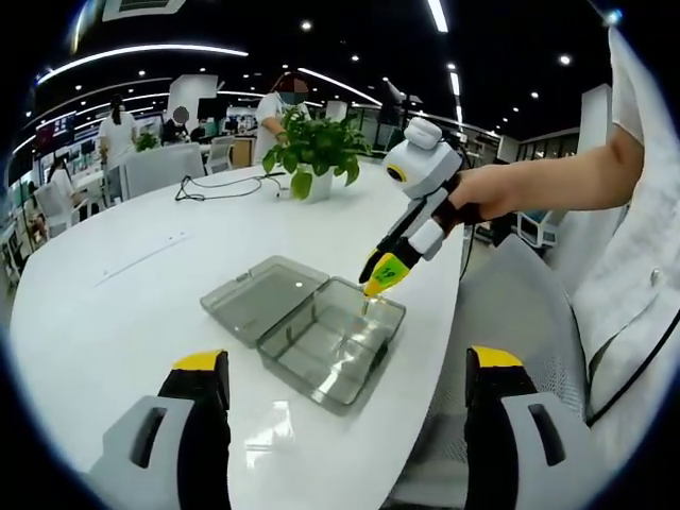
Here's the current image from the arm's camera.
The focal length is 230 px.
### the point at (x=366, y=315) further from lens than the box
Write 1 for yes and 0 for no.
1

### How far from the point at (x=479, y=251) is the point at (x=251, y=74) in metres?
5.74 meters

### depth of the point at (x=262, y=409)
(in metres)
0.18 meters

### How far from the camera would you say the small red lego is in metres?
I'd need a view that shows the small red lego, and this one doesn't.

